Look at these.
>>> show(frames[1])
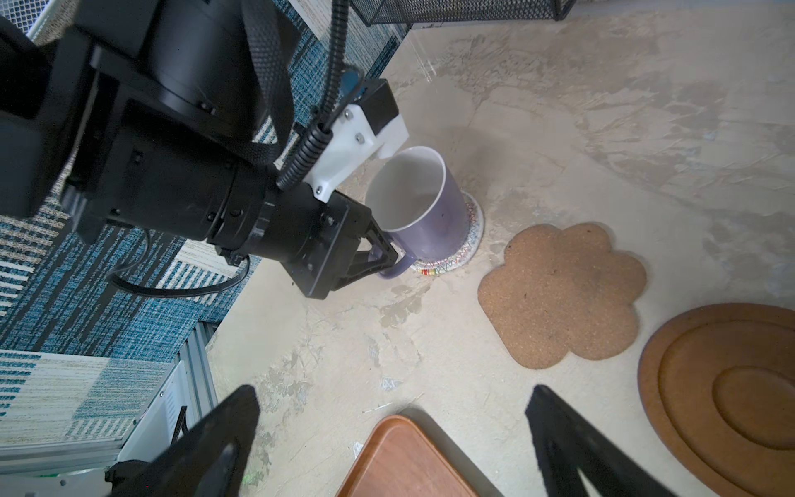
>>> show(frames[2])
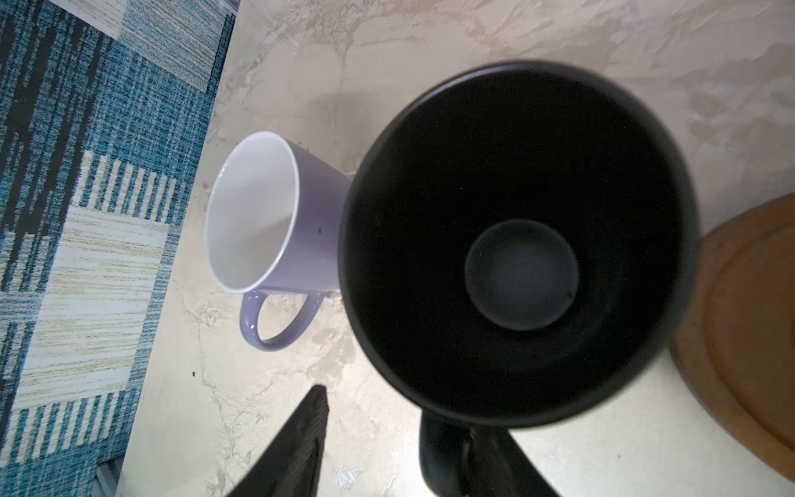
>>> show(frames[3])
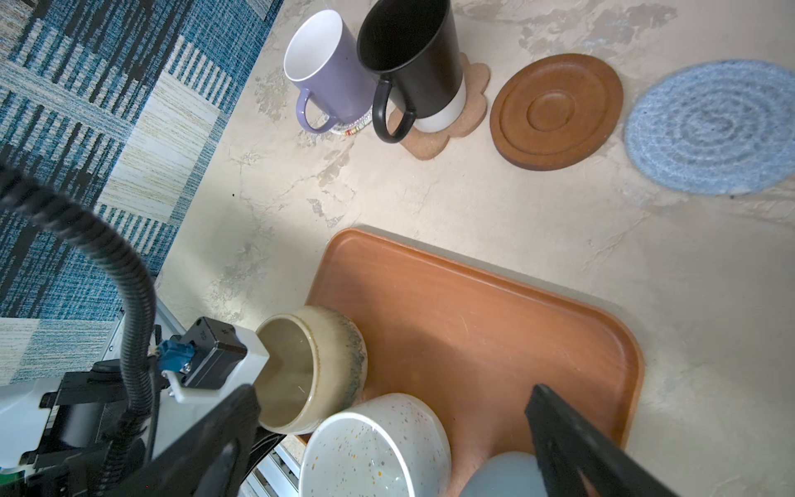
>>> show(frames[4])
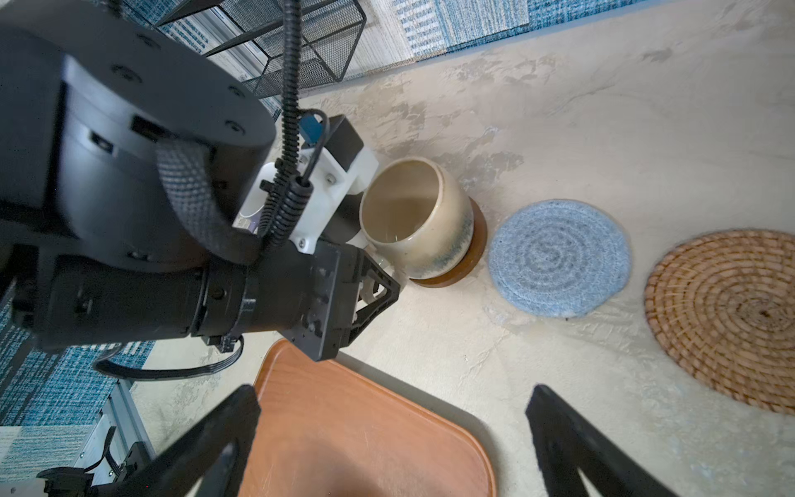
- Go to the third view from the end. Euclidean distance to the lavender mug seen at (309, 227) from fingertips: 9 centimetres
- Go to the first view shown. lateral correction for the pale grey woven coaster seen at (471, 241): right
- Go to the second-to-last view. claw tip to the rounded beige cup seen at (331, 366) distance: 14 centimetres
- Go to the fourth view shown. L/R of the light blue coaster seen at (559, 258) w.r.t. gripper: right
